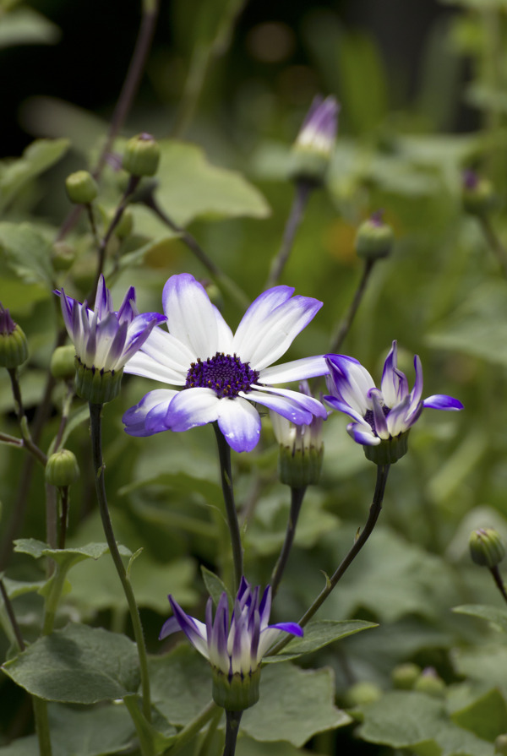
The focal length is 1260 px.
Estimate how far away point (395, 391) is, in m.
0.257
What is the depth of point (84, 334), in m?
0.246
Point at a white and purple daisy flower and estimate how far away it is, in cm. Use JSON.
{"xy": [223, 364], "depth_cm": 27.1}
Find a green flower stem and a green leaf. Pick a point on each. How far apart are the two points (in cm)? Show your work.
Green flower stem: pixel (117, 558), depth ≈ 25.4 cm
Green leaf: pixel (319, 637), depth ≈ 25.6 cm
Offset across the image ≈ 4.4 cm
Depth offset = 25.6 - 25.4 = 0.2 cm
Straight-line distance = √(offset across the image² + depth offset²) = √(4.4² + 0.2²) = 4.4 cm
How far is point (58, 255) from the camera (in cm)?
33.0
